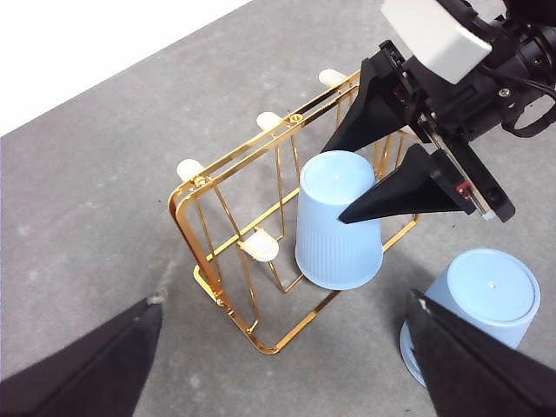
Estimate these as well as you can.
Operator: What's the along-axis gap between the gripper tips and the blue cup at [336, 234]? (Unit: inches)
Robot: 7 in.
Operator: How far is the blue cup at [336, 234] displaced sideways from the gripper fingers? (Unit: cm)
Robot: Right: 4 cm.
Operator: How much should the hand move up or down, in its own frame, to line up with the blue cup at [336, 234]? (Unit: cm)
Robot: Down: 5 cm.
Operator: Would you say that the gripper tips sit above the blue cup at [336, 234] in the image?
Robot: No.
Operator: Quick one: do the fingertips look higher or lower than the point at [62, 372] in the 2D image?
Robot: Higher.
